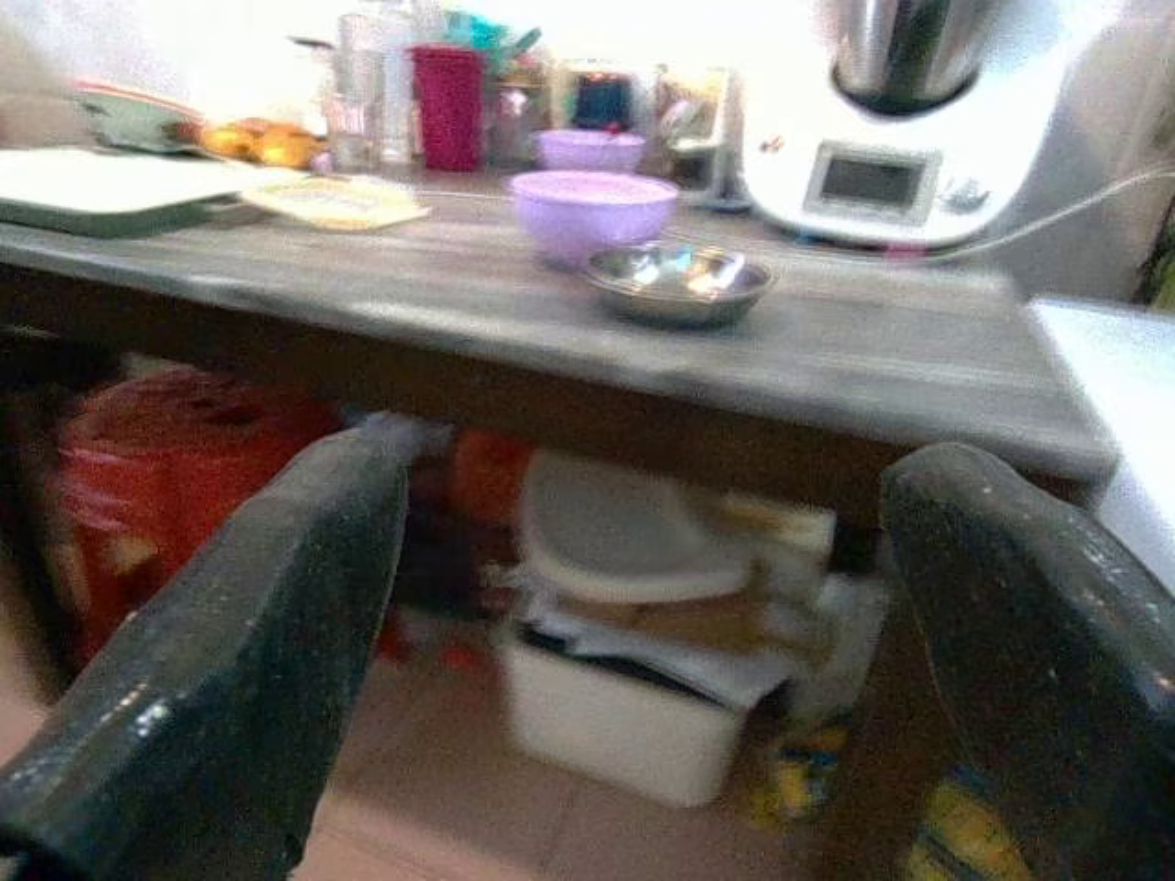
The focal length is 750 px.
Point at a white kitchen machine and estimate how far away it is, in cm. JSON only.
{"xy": [994, 133], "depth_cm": 70.1}
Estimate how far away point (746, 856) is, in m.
0.902
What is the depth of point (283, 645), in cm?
6.4
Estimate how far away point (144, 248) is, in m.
0.586
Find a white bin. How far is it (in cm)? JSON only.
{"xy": [637, 735], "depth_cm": 90.5}
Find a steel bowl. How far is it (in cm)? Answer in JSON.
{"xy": [654, 276], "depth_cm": 54.8}
